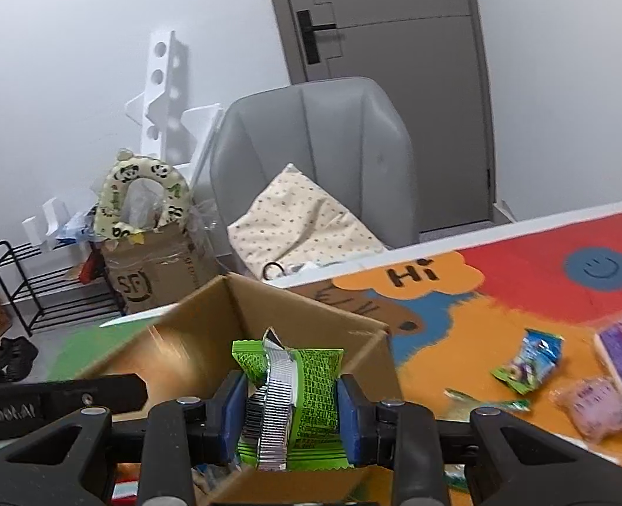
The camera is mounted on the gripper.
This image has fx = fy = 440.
Operator: What distance separates the spot at pixel column 123, row 273 from the camera? Tell me briefly.
Robot: Roughly 68.0 inches.
Operator: Is the spot at pixel column 1, row 6 at less than 100 inches from the camera? Answer yes or no.
Robot: Yes
Operator: Checking: how far is the spot at pixel column 250, row 443 from the spot at pixel column 1, row 6? Tell me briefly.
Robot: My estimate is 89.8 inches.
Operator: Checking: how far is the spot at pixel column 544, row 365 from my camera right now? Tell me briefly.
Robot: 11.6 inches.
Operator: Report the depth value at the spot at pixel column 104, row 155. Tell me briefly.
Robot: Around 71.4 inches.
Operator: Tell me the distance from the camera to the spot at pixel column 527, row 436. Tell me briefly.
Robot: Approximately 3.1 inches.
Operator: What's the distance from my viewpoint to the spot at pixel column 250, row 443? Use a full sentence.
Robot: The spot at pixel column 250, row 443 sits about 4.8 inches away.
Operator: For this image, determine the depth of the spot at pixel column 428, row 496. Tell me briefly.
Robot: 2.3 inches.
